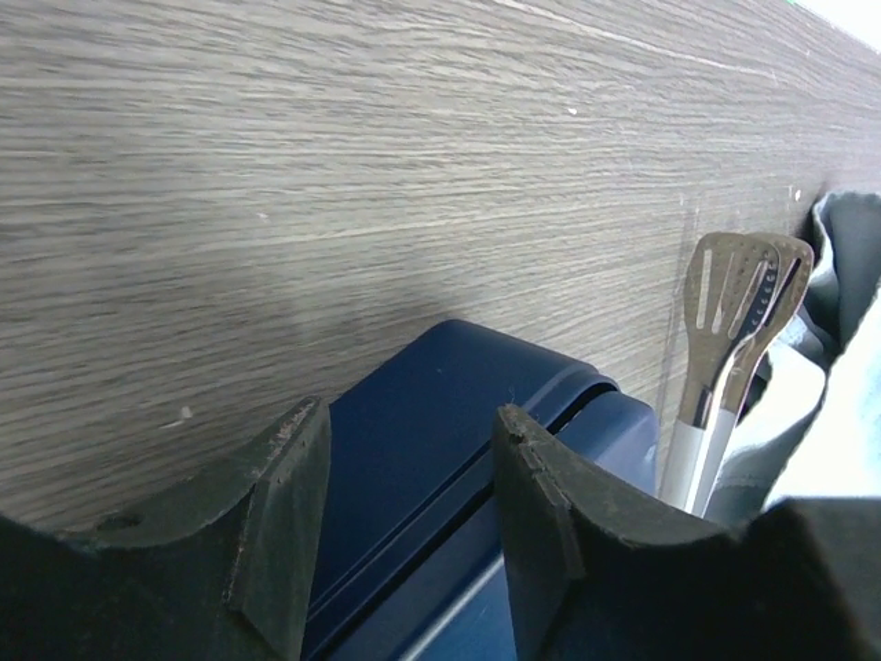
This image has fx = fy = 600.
<question>Along the direction of approach, how far does the denim cloth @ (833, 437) lie ahead of the tips? (Unit: cm) Number only.</question>
<answer>13.9</answer>
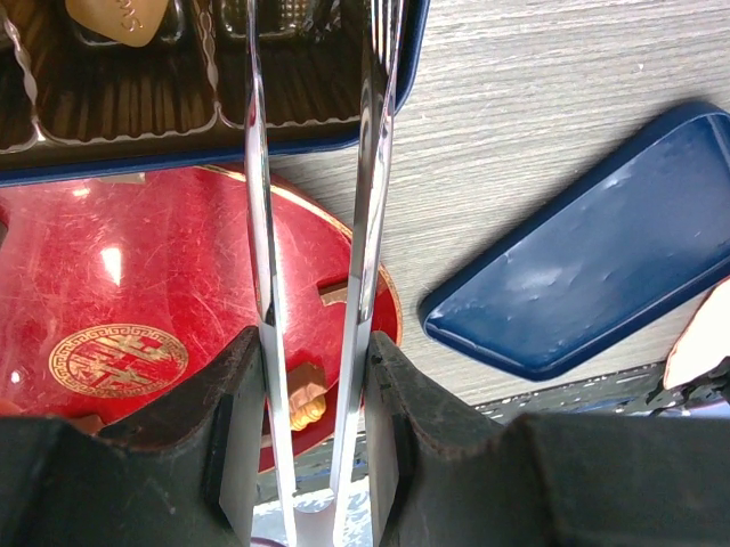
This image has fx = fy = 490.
<question>Along the direction of approach, how far does the blue tray @ (659, 222) lie ahead of the tips? (Unit: cm) Number only.</question>
<answer>12.7</answer>
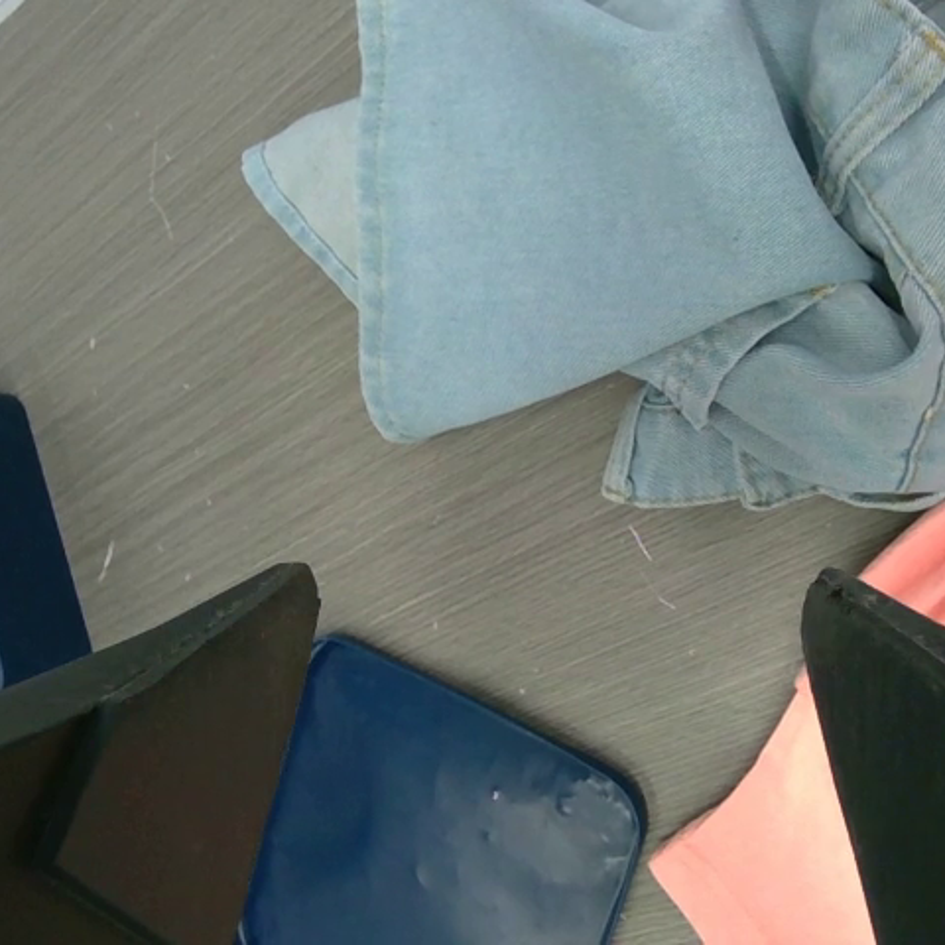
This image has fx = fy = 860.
<question>Along the direction of approach, how far does the denim cloth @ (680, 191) lie ahead of the tips? (Unit: cm) Number only.</question>
<answer>14.5</answer>
